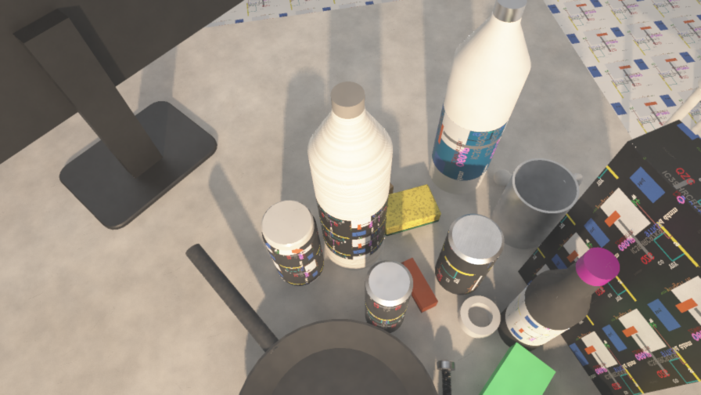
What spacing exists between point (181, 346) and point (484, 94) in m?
0.499

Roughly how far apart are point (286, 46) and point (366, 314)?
0.566 m

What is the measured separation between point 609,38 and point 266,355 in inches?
80.61

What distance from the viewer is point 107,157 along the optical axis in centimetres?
73.0

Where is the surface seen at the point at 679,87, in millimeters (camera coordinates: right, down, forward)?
(1320, -441, 1754)

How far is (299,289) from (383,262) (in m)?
0.175

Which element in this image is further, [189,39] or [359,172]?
[189,39]

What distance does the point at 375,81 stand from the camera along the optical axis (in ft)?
2.678

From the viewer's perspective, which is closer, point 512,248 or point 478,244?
point 478,244

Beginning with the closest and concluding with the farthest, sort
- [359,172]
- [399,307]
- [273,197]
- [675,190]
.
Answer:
[675,190] < [359,172] < [399,307] < [273,197]

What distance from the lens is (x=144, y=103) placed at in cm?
80.4

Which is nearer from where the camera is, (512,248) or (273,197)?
(512,248)

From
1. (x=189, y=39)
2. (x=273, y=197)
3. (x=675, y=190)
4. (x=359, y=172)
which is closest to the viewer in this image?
(x=675, y=190)

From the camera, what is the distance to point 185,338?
1.925 feet

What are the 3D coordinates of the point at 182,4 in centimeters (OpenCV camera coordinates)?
(-24.0, -27.6, 62.6)

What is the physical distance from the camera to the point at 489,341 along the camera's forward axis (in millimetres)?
575

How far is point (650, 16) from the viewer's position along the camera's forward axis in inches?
77.72

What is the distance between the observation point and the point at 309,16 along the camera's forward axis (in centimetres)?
91.4

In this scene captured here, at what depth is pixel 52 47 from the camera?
19.63 inches

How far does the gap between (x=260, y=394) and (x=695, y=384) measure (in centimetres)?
53.6

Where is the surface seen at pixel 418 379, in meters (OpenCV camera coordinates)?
(0.082, 0.218, 0.524)

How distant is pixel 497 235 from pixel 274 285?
0.311 meters

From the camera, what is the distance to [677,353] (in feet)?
1.304
